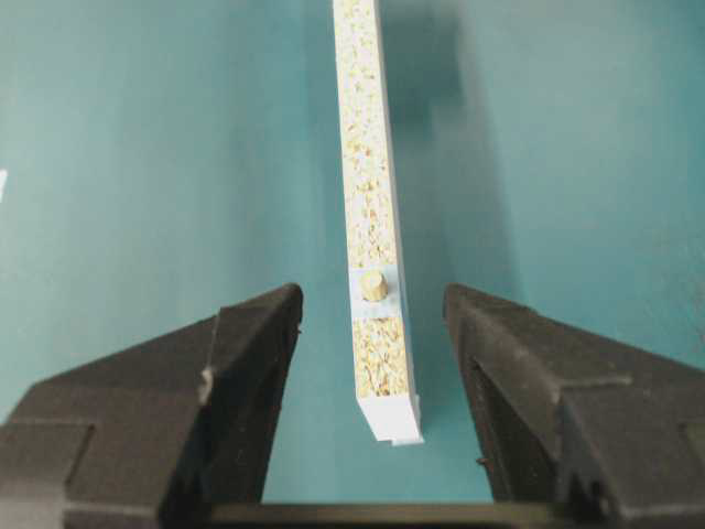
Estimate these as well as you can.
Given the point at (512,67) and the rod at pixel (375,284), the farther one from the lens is the point at (512,67).
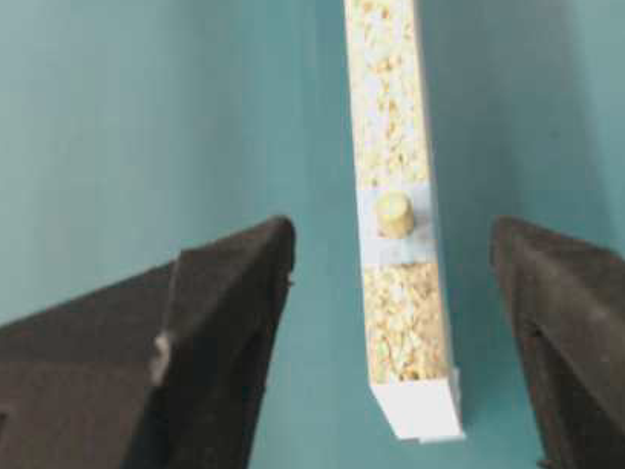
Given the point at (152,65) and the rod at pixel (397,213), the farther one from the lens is the point at (152,65).
